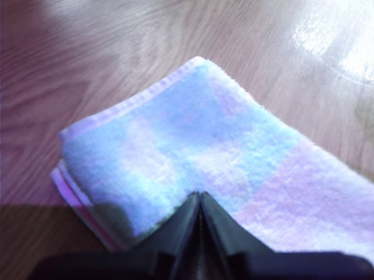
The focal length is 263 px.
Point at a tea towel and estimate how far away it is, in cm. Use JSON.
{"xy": [199, 169], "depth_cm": 14.8}
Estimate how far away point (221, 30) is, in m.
0.249
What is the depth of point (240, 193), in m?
0.145
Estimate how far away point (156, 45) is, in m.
0.211
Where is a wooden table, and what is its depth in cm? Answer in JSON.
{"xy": [88, 52], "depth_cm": 18.6}
